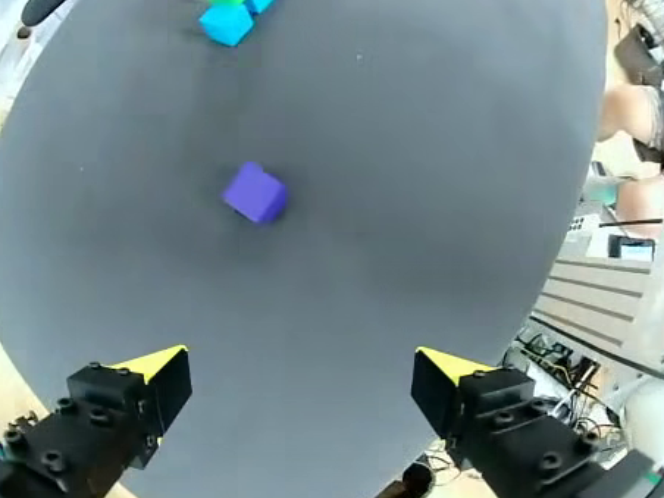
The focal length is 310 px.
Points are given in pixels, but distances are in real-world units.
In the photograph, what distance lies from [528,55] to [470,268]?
20.9cm

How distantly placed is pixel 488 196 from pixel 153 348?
0.297 metres

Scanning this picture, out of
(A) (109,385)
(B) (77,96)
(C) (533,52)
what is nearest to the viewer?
(A) (109,385)

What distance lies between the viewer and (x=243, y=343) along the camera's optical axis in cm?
22.1

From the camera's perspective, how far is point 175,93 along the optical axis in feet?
0.717

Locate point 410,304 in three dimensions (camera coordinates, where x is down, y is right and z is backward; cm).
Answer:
(3.9, 5.6, -21.2)

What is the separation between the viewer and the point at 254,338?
0.721ft

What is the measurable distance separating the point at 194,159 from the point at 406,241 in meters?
0.172

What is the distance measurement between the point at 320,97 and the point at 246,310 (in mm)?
169

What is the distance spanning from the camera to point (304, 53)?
212mm

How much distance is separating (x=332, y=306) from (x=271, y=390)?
84 mm

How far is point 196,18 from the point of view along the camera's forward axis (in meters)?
0.217

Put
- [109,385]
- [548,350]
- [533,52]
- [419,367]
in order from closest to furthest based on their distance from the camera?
1. [109,385]
2. [419,367]
3. [533,52]
4. [548,350]

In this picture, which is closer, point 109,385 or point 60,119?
point 109,385

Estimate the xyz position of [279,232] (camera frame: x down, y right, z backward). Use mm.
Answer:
(-11, -37, -217)

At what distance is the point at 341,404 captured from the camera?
218mm

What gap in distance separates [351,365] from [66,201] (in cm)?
31.3

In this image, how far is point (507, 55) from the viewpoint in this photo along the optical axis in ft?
0.669

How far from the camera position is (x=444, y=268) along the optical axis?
0.689ft

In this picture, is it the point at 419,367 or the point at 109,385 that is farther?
the point at 419,367

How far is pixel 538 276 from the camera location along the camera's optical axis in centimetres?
20.6

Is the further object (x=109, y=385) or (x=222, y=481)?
(x=222, y=481)

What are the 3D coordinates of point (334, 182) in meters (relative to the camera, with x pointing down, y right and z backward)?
(-0.046, 0.002, -0.213)
